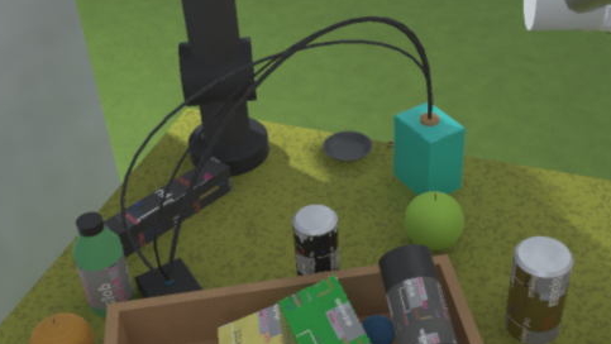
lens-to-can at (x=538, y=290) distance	35 inches
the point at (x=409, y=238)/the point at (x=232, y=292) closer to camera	the point at (x=232, y=292)
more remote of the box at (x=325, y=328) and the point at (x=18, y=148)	the point at (x=18, y=148)
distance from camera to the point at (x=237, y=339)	35 inches
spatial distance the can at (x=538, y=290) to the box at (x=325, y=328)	9 inches
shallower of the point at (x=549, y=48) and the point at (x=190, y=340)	the point at (x=190, y=340)
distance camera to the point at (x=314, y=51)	113 inches
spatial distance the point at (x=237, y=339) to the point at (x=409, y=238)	13 inches
